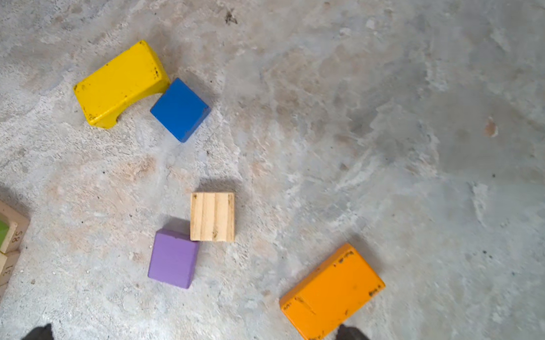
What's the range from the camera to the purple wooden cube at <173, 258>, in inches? 8.5 inches
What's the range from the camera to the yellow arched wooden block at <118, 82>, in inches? 7.9 inches
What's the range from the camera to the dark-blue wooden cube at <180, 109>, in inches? 8.5 inches
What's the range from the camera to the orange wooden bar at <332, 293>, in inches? 8.8 inches
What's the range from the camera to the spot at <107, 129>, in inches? 9.0 inches
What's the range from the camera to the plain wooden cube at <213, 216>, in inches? 8.6 inches
